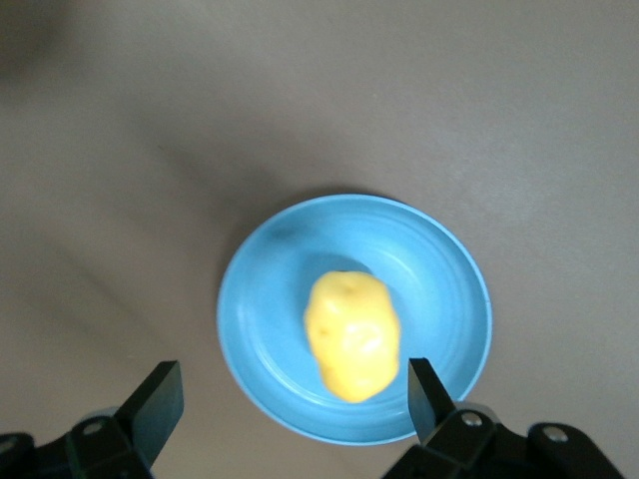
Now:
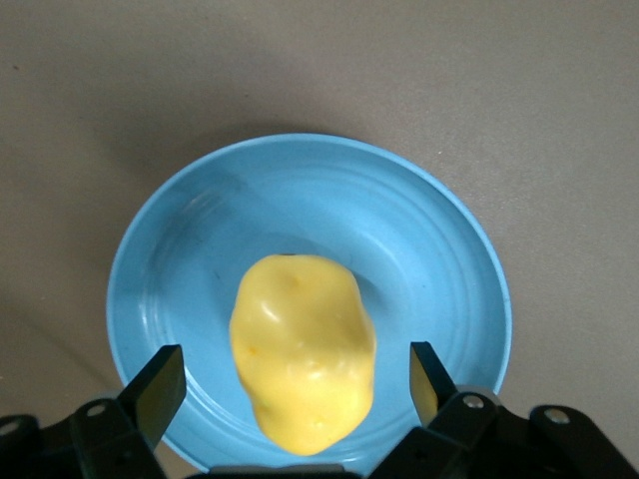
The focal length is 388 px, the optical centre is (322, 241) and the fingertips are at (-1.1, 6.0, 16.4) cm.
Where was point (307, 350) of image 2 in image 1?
[357, 333]
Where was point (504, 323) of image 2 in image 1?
[487, 318]
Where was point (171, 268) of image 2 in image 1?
[260, 281]
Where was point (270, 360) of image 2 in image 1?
[333, 338]
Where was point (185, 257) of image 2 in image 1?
[269, 274]
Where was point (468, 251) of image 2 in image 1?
[462, 269]
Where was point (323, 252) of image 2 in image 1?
[364, 268]
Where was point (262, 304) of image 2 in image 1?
[328, 303]
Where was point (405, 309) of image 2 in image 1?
[420, 308]
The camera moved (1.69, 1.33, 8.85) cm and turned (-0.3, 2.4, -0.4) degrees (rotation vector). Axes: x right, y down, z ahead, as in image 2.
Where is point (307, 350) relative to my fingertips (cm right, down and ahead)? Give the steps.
In image 1: (357, 333)
Lens distortion: small
Without the rotation = (357, 333) rotated by (0.3, -2.4, 0.4) degrees = (340, 331)
Disparity in x = 340 - 307 = 33 px
Pixels from centre = 340 - 322 = 18 px
Depth = (focal length × move right - pixels from centre × move ahead) / disparity = (388 × 1.69 - 18 × 8.85) / 33 = (655.72 - 159.3) / 33 = 496.42 / 33 = 15.0 cm
Right of the camera = (x - centre x) × depth / focal length = (307 - 322) × 15.0 / 388 = -0.6 cm
Down from the camera = (y - centre y) × depth / focal length = (350 - 241) × 15.0 / 388 = 4.2 cm
From the fingertips = (right, down, depth) - fingertips = (-0.6, 4.2, 15.0) - (-1.1, 6.0, 16.4) = (0.5, -1.8, -1.4) cm
Is that point where the fingertips would close? no
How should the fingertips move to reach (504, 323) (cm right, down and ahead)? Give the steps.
In image 1: (487, 318)
Lens distortion: small
Without the rotation = (487, 318) rotated by (0.3, -2.4, 0.4) degrees = (467, 316)
Disparity in x = 467 - 504 = -37 px
Pixels from centre = 467 - 322 = 145 px
Depth = (focal length × move right - pixels from centre × move ahead) / disparity = (388 × 1.69 - 145 × 8.85) / (-37) = (655.72 - 1283.25) / (-37) = -627.53 / (-37) = 17.0 cm
Right of the camera = (x - centre x) × depth / focal length = (504 - 322) × 17.0 / 388 = 8.0 cm
Down from the camera = (y - centre y) × depth / focal length = (323 - 241) × 17.0 / 388 = 3.6 cm
From the fingertips = (right, down, depth) - fingertips = (8.0, 3.6, 17.0) - (-1.1, 6.0, 16.4) = (9.1, -2.4, 0.6) cm
Is that point where the fingertips would close? no
